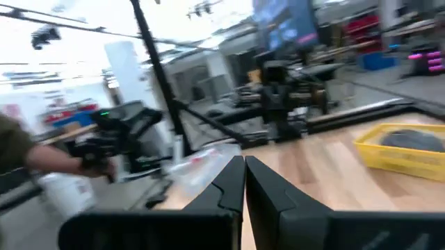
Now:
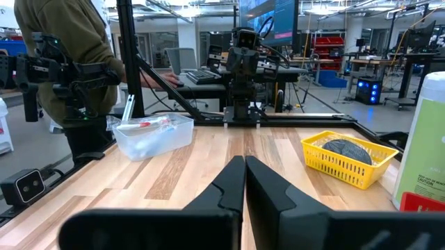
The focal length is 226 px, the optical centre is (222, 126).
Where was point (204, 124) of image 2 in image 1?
[251, 146]
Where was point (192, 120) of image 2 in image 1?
[237, 145]
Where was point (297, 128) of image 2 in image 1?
[347, 127]
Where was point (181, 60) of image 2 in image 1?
[215, 88]
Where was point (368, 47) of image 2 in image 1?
[413, 13]
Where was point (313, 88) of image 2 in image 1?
[359, 76]
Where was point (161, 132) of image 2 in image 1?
[211, 164]
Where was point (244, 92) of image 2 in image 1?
[282, 108]
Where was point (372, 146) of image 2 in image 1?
[442, 129]
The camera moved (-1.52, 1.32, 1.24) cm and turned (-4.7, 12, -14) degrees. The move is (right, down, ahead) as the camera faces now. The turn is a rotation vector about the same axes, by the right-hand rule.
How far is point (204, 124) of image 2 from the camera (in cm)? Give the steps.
Same point in image 1: (251, 146)
Lens distortion: small
Corrected for the turn = (251, 146) rotated by (4.7, -12, 14) degrees = (200, 128)
Parallax in x = 200 - 204 = -4 px, too small to triangulate
Estimated depth ≈ 76.9 cm
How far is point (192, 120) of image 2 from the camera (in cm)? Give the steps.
Same point in image 1: (237, 145)
Lens distortion: small
Corrected for the turn = (237, 145) rotated by (4.7, -12, 14) degrees = (187, 124)
Parallax in x = 187 - 192 = -5 px, too small to triangulate
Estimated depth ≈ 62.6 cm
